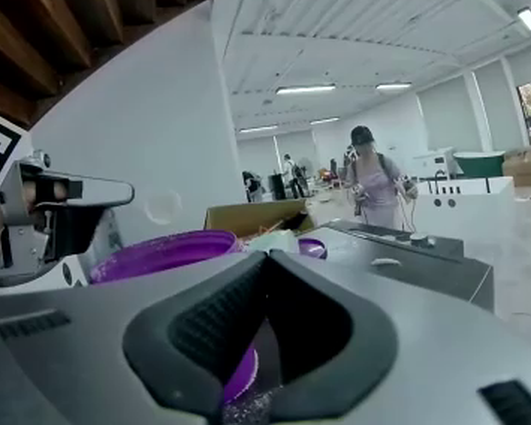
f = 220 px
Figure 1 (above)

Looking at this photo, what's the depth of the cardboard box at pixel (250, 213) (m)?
About 1.2 m
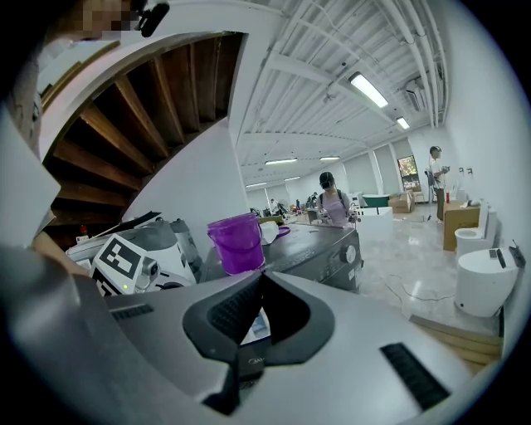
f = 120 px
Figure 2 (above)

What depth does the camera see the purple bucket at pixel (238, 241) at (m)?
About 0.3 m
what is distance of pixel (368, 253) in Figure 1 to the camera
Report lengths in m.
About 0.5 m
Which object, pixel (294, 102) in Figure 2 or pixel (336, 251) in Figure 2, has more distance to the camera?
Pixel (294, 102) in Figure 2
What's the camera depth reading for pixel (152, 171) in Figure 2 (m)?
About 1.2 m
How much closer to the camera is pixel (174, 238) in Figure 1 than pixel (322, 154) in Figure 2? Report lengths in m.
3.9 m
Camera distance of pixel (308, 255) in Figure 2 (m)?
About 0.4 m
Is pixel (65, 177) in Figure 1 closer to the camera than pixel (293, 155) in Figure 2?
Yep
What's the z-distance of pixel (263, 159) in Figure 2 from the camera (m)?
About 4.0 m
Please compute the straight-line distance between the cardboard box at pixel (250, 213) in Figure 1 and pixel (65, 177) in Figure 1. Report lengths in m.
About 1.0 m
